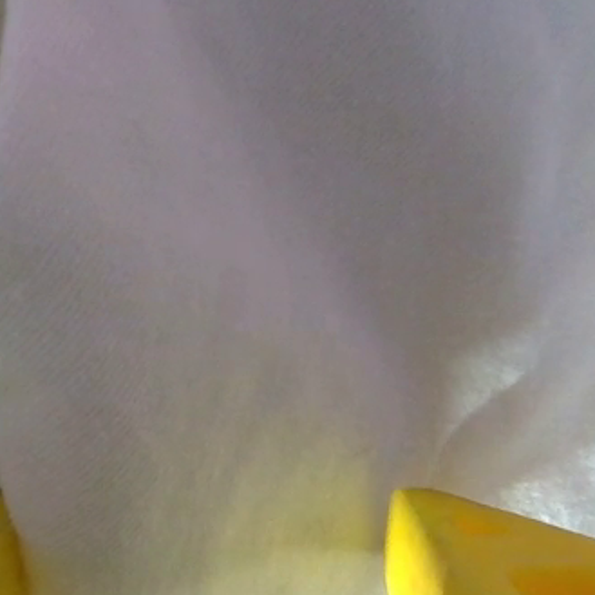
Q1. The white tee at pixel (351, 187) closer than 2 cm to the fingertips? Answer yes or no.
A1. no

